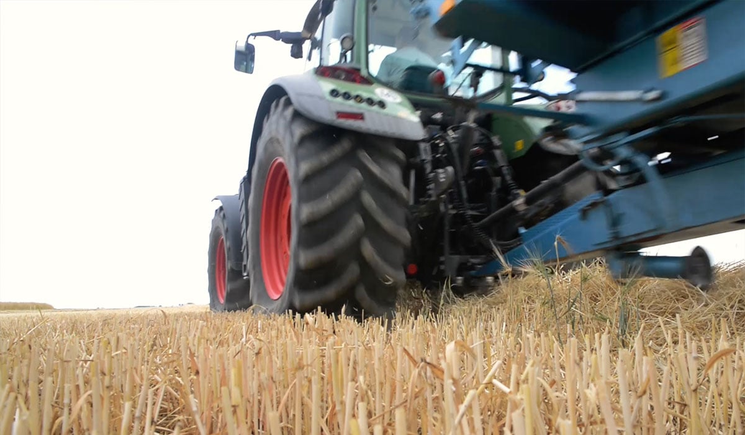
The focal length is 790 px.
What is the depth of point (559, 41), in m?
4.648
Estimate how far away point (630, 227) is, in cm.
447.0
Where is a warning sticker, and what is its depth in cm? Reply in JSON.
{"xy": [681, 47], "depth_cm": 414.3}
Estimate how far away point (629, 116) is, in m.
4.426
